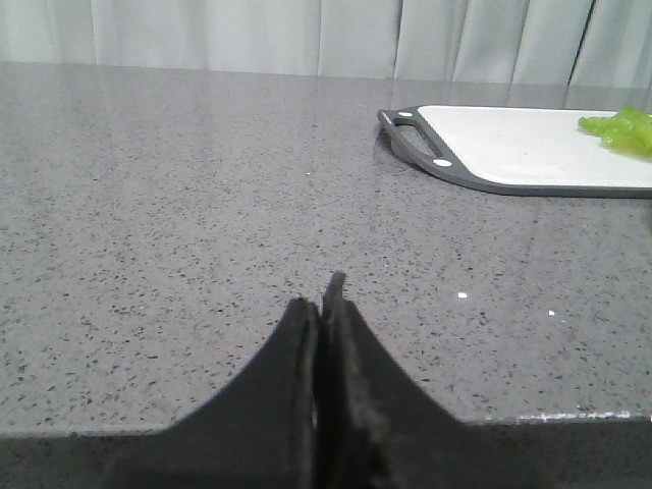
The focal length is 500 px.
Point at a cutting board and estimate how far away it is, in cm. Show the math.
Position in the image: (530, 148)
Endpoints: (389, 147), (628, 155)
Size in the image = √((628 − 389)² + (155 − 147)²) = 239 px
Real size ≈ 22.3 cm
Depth = focal length × real size / size in the image = 500 × 22.3 / 239 = 46.7 cm
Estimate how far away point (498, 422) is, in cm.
18.9
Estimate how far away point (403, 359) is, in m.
0.21
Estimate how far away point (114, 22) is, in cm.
69.4
